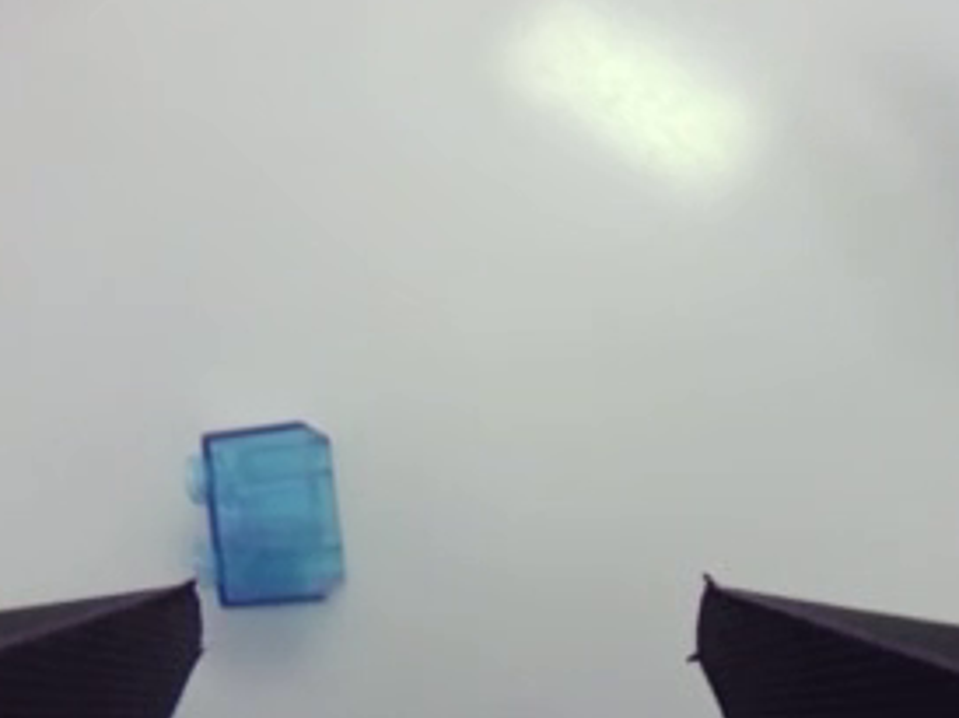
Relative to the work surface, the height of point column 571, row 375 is 0.00 metres.
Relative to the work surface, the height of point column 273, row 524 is 0.03 metres.
